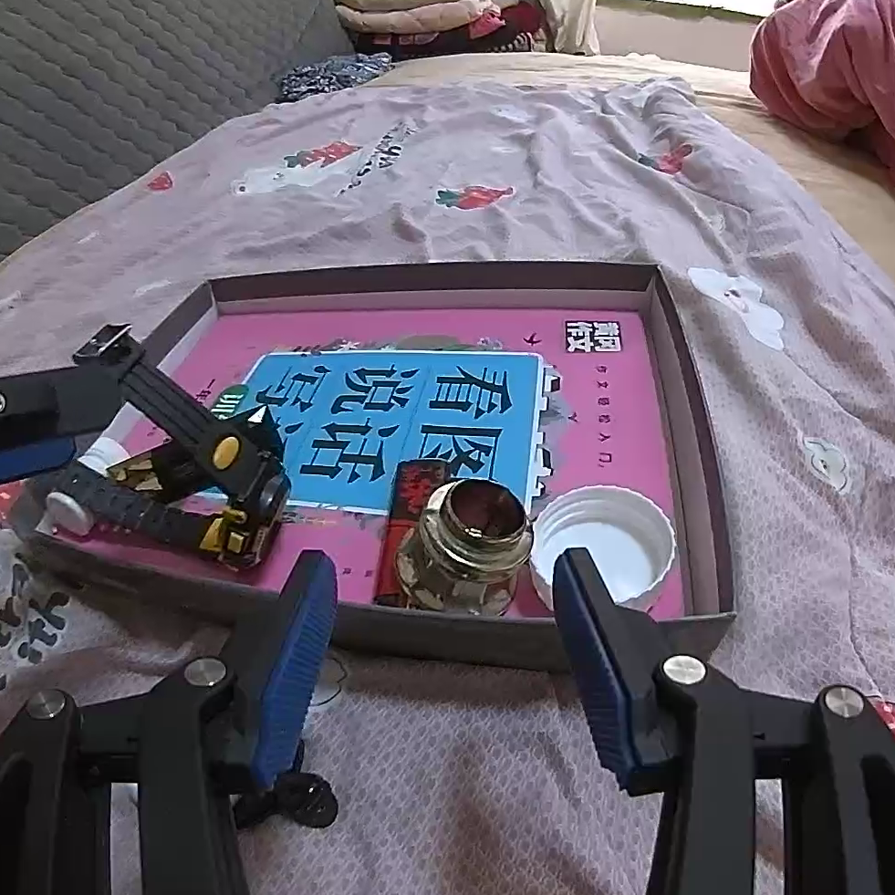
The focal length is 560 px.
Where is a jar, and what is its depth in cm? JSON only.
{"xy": [469, 537], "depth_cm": 16.3}
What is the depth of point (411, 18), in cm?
149.0
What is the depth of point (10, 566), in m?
0.210
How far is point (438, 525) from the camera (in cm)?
16.9
